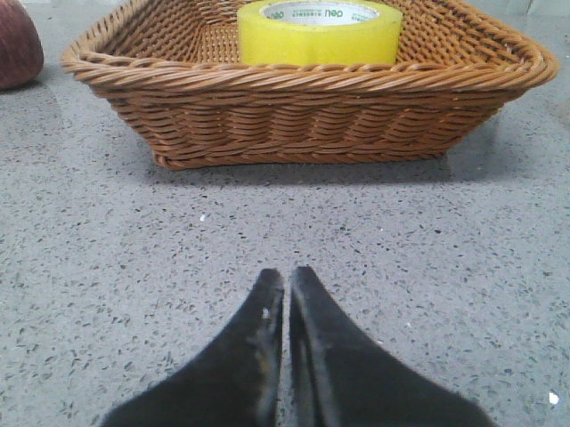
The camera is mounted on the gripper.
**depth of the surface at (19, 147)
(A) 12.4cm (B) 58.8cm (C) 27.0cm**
C

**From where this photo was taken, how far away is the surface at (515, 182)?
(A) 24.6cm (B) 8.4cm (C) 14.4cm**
A

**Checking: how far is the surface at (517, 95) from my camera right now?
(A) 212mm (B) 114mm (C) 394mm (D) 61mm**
A

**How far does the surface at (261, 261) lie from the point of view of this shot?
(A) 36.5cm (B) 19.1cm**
B

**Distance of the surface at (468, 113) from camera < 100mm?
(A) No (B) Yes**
A

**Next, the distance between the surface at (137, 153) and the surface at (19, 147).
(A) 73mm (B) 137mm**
A

